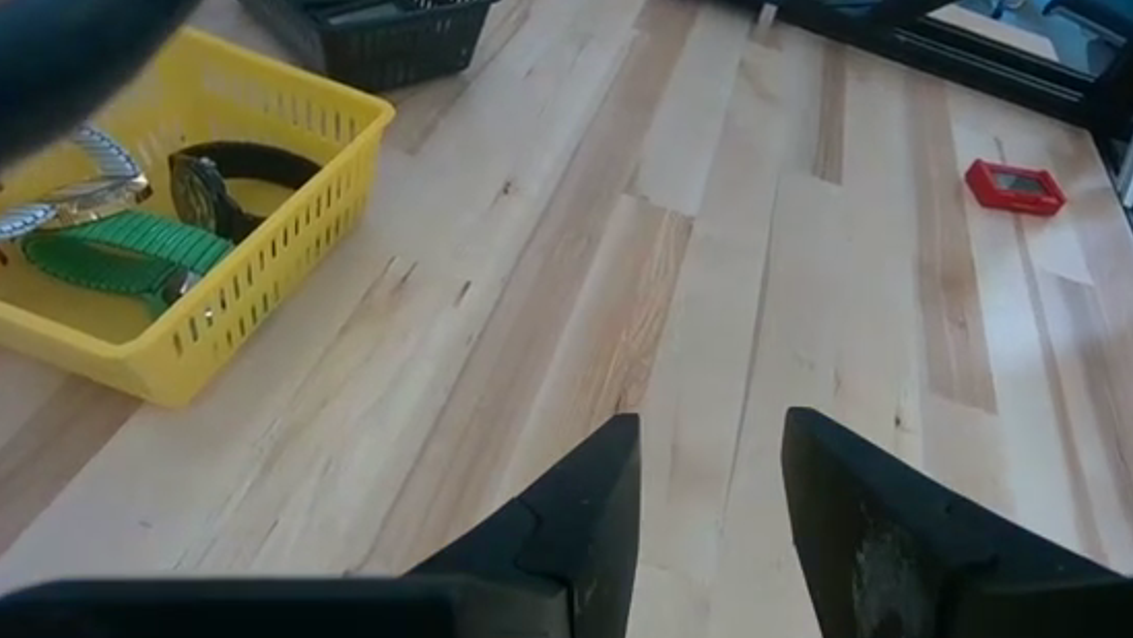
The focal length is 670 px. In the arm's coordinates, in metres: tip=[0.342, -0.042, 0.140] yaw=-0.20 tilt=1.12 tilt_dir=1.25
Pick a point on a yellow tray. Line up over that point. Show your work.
Yellow tray: pixel (215, 93)
Going straight down, the gripper lands: below the image
Error right in the image ≈ -0.192 m
Error up in the image ≈ 0.220 m
Image right, in the arm's axes = (cos(yaw), sin(yaw)) = (cos(-0.20), sin(-0.20)) = (0.980, -0.199)
Image up, in the arm's axes = (-sin(yaw), cos(yaw)) = (0.199, 0.980)
Move = error right × image right + error up × image up = -0.192 × (0.980, -0.199) + 0.220 × (0.199, 0.980) = (-0.144, 0.254) m
Target = tip + move = (0.342, -0.042) + (-0.144, 0.254) = (0.198, 0.212) m
Distance to move = √((-0.144)² + 0.254²) = 0.292 m
Lined up before moving (within 0.02 m)? 0.292 ≥ 0.02, so no
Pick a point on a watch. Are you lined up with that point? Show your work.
Watch: pixel (207, 182)
Going straight down, the gripper lands: below the image
Error right in the image ≈ -0.170 m
Error up in the image ≈ 0.161 m
Image right, in the arm's axes = (cos(yaw), sin(yaw)) = (cos(-0.20), sin(-0.20)) = (0.980, -0.199)
Image up, in the arm's axes = (-sin(yaw), cos(yaw)) = (0.199, 0.980)
Move = error right × image right + error up × image up = -0.170 × (0.980, -0.199) + 0.161 × (0.199, 0.980) = (-0.135, 0.192) m
Target = tip + move = (0.342, -0.042) + (-0.135, 0.192) = (0.207, 0.150) m
Distance to move = √((-0.135)² + 0.192²) = 0.235 m
Lined up (within 0.02 m)? 0.235 ≥ 0.02, so no
